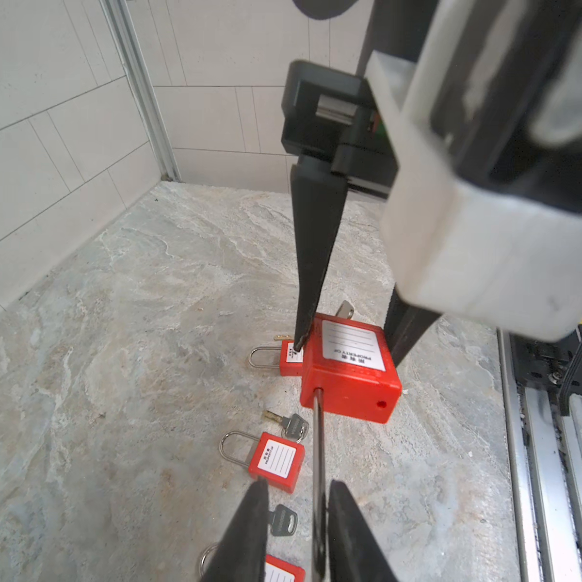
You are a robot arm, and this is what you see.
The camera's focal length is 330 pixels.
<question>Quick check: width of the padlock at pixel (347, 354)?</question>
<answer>About 39mm</answer>
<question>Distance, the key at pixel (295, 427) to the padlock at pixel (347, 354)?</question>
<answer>About 238mm</answer>
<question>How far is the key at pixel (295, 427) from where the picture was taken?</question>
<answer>About 352mm</answer>
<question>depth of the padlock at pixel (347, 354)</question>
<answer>About 138mm</answer>
